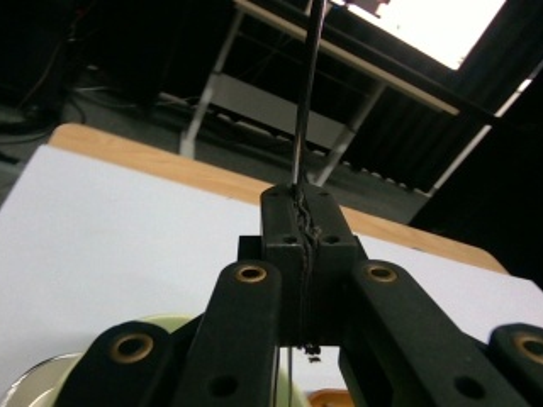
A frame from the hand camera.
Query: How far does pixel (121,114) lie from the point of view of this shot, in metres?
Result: About 1.682 metres
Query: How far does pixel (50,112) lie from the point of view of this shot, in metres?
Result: About 1.339 metres
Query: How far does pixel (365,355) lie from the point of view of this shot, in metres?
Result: About 0.072 metres
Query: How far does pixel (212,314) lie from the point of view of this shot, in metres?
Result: About 0.061 metres
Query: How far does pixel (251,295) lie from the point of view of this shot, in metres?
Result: About 0.066 metres
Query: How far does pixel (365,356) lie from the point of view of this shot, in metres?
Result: About 0.072 metres
